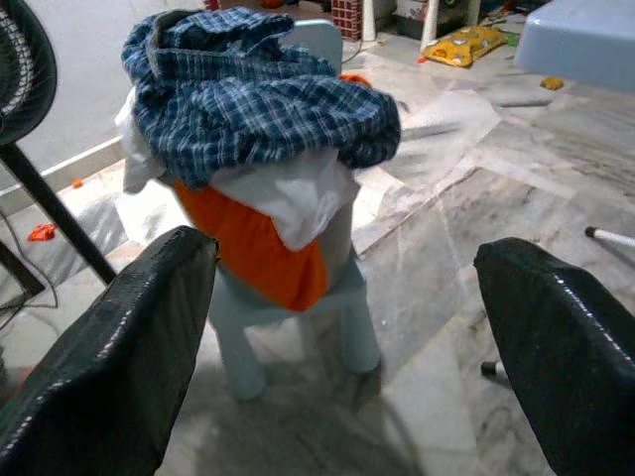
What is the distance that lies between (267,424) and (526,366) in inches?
32.68

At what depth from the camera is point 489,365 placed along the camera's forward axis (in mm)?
816

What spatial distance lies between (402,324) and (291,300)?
0.48 meters

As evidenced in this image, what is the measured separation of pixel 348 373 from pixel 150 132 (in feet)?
2.13

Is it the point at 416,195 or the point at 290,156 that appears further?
the point at 416,195

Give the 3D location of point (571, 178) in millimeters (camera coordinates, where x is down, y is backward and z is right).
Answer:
(-172, -1222, 782)

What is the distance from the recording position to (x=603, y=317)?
63 mm

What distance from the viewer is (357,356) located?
0.82 m

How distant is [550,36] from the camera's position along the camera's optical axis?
33.0cm

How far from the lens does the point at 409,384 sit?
82.9 centimetres

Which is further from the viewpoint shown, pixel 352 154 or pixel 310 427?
pixel 310 427

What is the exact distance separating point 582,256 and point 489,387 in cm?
45.6

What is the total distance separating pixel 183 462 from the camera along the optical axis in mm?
788

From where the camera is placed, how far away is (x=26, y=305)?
1.10 meters

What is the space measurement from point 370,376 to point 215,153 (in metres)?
0.64

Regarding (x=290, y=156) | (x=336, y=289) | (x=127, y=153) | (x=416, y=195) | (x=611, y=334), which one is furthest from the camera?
(x=416, y=195)

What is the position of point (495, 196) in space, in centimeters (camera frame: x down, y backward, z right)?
(-11.4, -119.7, 53.8)

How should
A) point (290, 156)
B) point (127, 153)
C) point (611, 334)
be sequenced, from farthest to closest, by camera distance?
point (127, 153) → point (290, 156) → point (611, 334)

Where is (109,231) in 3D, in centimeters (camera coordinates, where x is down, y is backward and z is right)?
(-1.1, -127.8, -65.5)

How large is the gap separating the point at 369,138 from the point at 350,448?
2.033 feet

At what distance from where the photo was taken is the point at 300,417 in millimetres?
818

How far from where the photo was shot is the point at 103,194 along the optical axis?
1.42 m
